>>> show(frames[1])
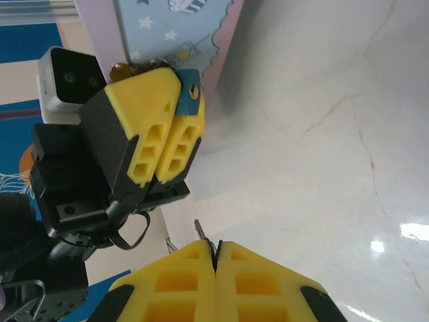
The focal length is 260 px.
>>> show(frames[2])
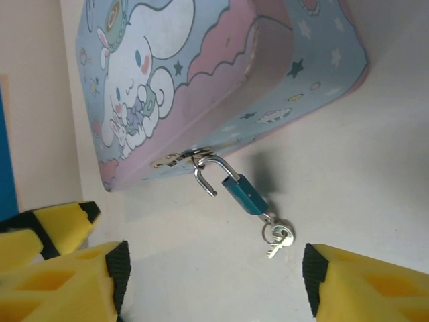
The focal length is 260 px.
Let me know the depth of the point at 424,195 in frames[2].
Around 10.4cm.
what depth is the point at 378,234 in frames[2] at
Around 11.9cm.
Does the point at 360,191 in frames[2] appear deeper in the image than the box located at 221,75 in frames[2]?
Yes.
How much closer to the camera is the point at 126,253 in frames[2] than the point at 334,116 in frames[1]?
4.4cm.
